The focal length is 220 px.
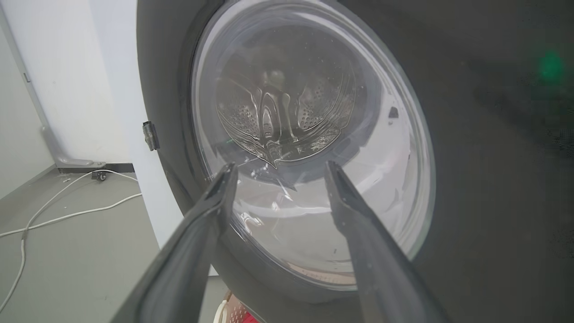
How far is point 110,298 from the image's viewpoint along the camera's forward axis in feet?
1.82

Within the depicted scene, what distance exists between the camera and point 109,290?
57.5 centimetres

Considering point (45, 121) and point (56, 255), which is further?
point (45, 121)

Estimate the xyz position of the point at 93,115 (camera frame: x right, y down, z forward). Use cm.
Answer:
(-82.6, -17.3, 92.4)

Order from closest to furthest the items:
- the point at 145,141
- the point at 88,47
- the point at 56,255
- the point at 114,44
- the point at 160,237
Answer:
1. the point at 114,44
2. the point at 145,141
3. the point at 160,237
4. the point at 56,255
5. the point at 88,47

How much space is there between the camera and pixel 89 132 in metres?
0.96

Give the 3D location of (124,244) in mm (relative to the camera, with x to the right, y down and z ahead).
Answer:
(-530, 291, 709)

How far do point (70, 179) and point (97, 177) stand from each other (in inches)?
5.74

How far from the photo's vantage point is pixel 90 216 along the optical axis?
0.81 m

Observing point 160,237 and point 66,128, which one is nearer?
point 160,237

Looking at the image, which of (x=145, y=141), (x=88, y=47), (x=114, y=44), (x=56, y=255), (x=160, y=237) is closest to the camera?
(x=114, y=44)

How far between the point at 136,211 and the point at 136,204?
4.3 centimetres

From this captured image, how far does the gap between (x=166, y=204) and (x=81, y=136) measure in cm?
85.4

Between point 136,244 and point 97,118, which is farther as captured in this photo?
point 97,118

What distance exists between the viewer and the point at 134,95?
34.8 centimetres

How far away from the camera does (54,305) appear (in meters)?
0.53

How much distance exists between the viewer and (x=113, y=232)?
0.75 metres

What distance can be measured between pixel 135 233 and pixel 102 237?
4.11 inches

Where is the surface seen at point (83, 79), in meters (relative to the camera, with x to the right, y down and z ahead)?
(-0.807, -0.307, 0.846)

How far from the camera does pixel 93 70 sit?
0.83 metres

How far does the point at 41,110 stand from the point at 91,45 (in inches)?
15.67

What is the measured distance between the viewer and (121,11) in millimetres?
298

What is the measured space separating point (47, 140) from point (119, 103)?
0.98 m
